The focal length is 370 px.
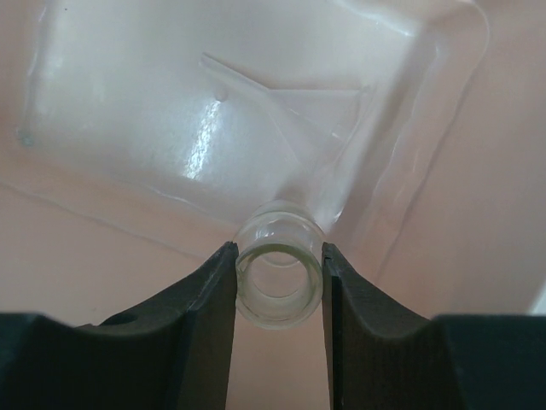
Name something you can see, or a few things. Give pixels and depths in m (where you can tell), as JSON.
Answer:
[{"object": "clear glass tube", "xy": [279, 232]}, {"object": "funnel", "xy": [313, 102], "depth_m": 0.230}]

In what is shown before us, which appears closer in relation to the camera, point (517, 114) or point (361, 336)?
point (361, 336)

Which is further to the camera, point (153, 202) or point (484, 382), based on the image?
point (153, 202)

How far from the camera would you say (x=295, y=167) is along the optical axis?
9.47 inches

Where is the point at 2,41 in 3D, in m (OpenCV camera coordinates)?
(-0.155, -0.094, 0.218)

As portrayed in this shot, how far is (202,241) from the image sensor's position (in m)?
0.259

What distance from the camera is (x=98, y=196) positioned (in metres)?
0.255

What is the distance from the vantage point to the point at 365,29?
0.217m

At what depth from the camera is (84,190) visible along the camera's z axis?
9.95 inches

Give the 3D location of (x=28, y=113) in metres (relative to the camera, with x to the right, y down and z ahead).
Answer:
(-0.156, -0.059, 0.243)

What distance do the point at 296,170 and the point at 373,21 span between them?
0.333 feet

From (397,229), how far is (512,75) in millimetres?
102

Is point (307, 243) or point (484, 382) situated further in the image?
point (307, 243)

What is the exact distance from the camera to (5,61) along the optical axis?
224 millimetres

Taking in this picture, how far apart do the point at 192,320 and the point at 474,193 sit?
133 millimetres

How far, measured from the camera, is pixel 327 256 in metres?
0.125

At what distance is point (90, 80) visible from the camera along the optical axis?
0.237 m
